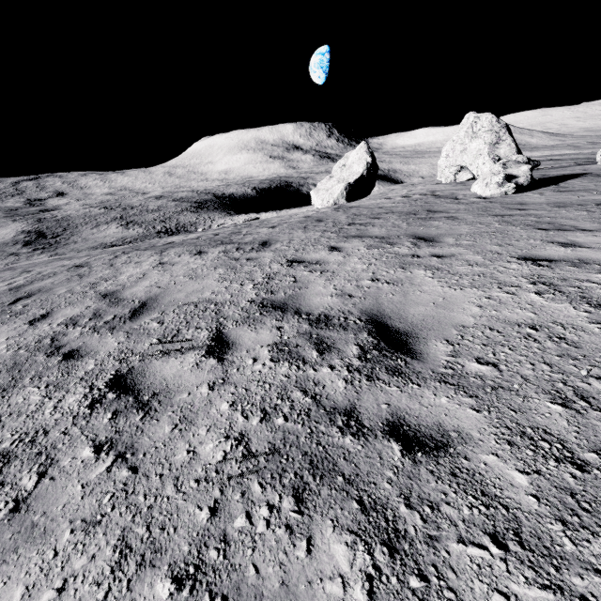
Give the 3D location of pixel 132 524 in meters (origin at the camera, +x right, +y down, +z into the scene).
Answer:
(-0.98, 1.30, 1.75)

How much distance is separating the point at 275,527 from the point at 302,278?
4.09 m

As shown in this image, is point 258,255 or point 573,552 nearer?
point 573,552

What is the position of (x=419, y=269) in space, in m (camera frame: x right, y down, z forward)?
(1.94, -0.50, 4.91)

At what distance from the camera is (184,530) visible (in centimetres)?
168

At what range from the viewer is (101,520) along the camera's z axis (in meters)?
1.70

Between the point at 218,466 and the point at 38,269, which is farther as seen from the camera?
the point at 38,269

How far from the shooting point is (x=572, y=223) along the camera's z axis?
6.30m

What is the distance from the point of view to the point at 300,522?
164 cm

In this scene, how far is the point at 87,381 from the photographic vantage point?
323 centimetres

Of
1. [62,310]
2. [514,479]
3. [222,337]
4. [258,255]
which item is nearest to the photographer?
[514,479]

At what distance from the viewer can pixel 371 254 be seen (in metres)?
6.09

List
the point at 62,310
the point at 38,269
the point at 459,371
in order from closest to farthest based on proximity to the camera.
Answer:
the point at 459,371 < the point at 62,310 < the point at 38,269

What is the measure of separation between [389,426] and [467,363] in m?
1.04

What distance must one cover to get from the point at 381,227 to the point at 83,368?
7.39 m

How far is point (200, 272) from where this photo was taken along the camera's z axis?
671 cm

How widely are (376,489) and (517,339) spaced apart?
2.13 metres

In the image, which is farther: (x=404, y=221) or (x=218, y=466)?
(x=404, y=221)

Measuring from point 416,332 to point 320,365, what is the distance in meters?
1.14

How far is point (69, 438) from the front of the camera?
248cm

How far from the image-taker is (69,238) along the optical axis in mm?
66875

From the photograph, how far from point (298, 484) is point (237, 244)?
25.8ft

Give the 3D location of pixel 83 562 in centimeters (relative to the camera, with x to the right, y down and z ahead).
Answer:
(-116, 139, 160)
